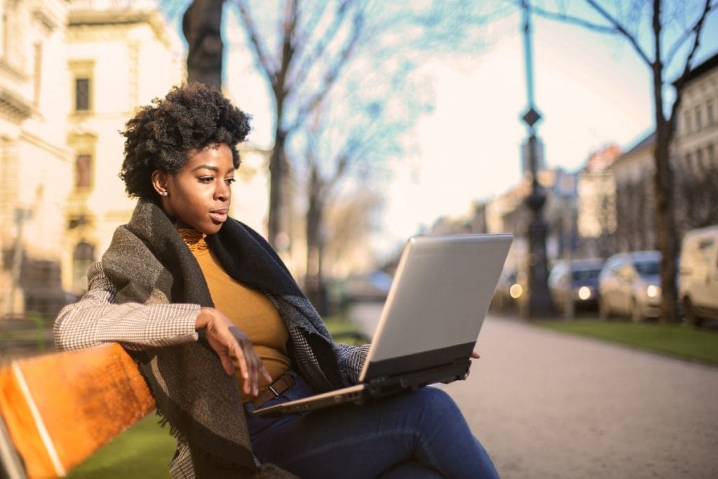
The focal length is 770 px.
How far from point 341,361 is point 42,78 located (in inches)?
996

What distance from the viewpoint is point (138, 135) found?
2662mm

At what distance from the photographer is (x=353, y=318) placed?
76.1ft

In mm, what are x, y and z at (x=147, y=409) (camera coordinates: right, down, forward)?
(-626, 504, 2273)

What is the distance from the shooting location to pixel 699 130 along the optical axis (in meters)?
50.9

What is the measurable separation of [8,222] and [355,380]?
21156 millimetres

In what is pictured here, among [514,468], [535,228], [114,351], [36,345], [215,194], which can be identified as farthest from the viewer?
[535,228]

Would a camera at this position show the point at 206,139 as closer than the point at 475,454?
No

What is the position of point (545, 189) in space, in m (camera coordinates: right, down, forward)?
(5.26, -1.41, 21.69)

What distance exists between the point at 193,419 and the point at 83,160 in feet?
136

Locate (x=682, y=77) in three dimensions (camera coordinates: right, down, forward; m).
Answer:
(6.53, -3.27, 15.50)

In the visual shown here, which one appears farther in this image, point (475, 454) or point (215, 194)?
point (215, 194)

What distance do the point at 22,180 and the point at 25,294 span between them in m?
3.49

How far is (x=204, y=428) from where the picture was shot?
2.20 meters

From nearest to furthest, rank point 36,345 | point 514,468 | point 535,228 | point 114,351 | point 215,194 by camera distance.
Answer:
point 114,351 → point 215,194 → point 514,468 → point 36,345 → point 535,228

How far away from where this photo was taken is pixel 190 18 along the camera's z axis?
280 inches

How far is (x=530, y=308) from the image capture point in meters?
20.7

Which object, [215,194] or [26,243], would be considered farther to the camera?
[26,243]

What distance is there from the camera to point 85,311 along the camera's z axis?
216 cm

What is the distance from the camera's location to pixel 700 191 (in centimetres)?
4000

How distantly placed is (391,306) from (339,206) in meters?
57.3

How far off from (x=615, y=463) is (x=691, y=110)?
5328 centimetres

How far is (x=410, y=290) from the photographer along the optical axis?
203 centimetres
